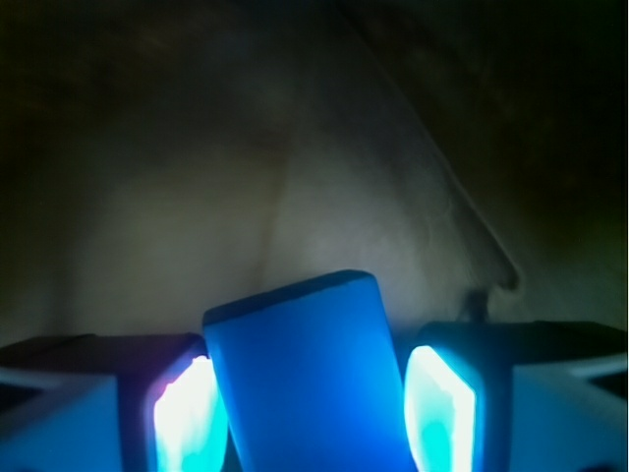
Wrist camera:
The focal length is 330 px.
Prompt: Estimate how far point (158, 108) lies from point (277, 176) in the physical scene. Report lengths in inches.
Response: 1.5 in.

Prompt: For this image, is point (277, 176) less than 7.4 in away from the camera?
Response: Yes.

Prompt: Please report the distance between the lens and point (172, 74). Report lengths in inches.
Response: 3.4 in.

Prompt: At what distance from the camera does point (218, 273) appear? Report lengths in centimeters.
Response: 8.4 cm.

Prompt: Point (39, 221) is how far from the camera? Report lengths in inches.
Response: 3.3 in.

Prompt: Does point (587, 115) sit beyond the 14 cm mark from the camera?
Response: No.

